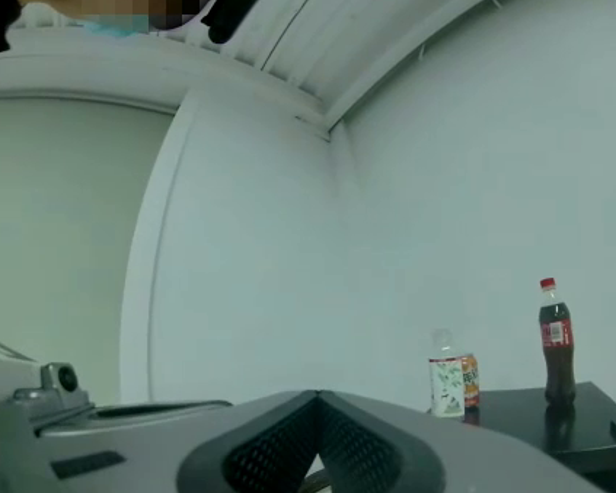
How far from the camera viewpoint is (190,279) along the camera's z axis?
76.4 cm

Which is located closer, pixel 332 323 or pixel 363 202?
pixel 332 323

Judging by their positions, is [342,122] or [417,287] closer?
[417,287]

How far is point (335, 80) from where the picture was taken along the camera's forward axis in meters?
1.42

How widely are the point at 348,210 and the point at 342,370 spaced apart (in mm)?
902

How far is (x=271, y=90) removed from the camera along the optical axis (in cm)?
134.9

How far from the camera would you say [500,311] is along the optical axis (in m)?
0.58

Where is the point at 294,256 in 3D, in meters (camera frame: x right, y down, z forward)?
(-0.063, 0.047, 1.052)

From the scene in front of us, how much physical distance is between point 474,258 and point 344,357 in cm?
73.0

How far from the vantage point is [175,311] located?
69.2 cm

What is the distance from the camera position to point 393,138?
3.845 ft

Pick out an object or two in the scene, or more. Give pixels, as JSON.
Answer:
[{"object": "clear bottle", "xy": [447, 374]}]

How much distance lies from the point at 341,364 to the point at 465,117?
1.32m

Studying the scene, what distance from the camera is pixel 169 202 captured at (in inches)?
32.66

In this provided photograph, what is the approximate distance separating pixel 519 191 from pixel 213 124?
1.43 metres

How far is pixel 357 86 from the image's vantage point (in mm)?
1300

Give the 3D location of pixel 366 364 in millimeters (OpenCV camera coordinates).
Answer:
(290, 585, 971)

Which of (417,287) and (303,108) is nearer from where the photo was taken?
(417,287)
